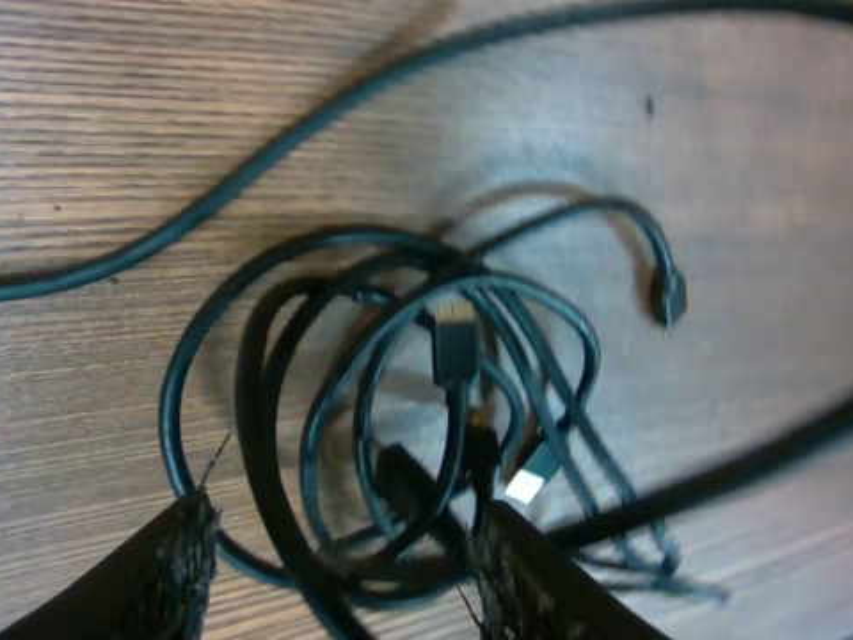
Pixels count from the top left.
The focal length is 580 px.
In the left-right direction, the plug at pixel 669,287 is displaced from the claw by 0.131 metres to the right.
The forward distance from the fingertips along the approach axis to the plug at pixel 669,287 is 0.148 metres.
